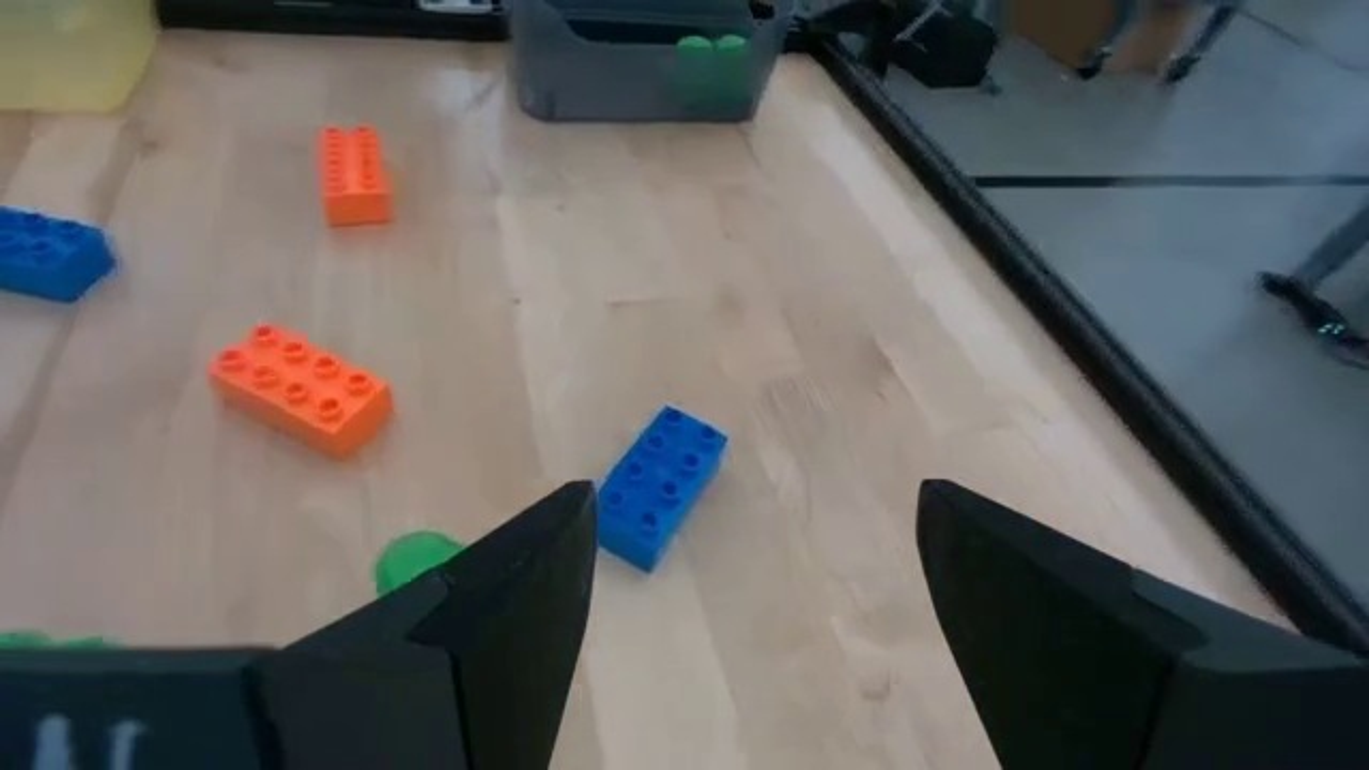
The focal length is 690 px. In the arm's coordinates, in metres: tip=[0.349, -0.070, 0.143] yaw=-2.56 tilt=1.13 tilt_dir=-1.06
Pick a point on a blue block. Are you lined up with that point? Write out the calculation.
Blue block: pixel (662, 482)
Spot straight below the gripper: below the picture
Offset right in the picture ≈ -0.001 m
Offset up in the picture ≈ 0.094 m
Picture right, in the arm's axes = (cos(yaw), sin(yaw)) = (cos(-2.56), sin(-2.56)) = (-0.836, -0.549)
Picture up, in the arm's axes = (-sin(yaw), cos(yaw)) = (0.549, -0.836)
Move = offset right × picture right + offset up × picture up = -0.001 × (-0.836, -0.549) + 0.094 × (0.549, -0.836) = (0.052, -0.078) m
New position = tip + move = (0.349, -0.070) + (0.052, -0.078) = (0.401, -0.148) m
Distance to move = √(0.052² + (-0.078)²) = 0.094 m
Lined up (within 0.02 m)? 0.094 ≥ 0.02, so no
